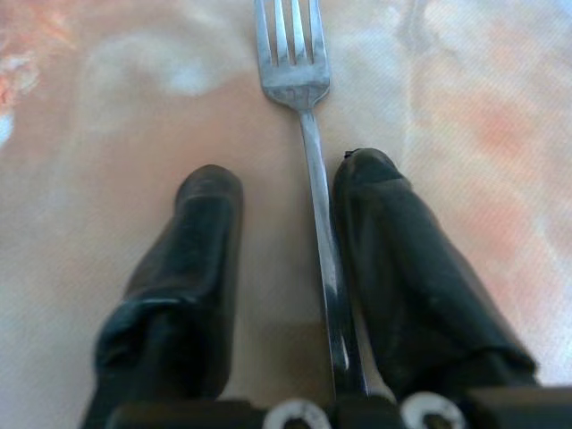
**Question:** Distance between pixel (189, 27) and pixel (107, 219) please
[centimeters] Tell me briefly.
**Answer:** About 7 centimeters, straight-line.

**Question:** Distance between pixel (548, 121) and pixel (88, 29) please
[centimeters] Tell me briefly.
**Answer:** About 16 centimeters, straight-line.

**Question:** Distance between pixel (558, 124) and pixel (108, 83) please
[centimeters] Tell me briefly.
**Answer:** About 14 centimeters, straight-line.

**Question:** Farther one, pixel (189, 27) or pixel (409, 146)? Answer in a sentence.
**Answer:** Pixel (189, 27) sits farther back.

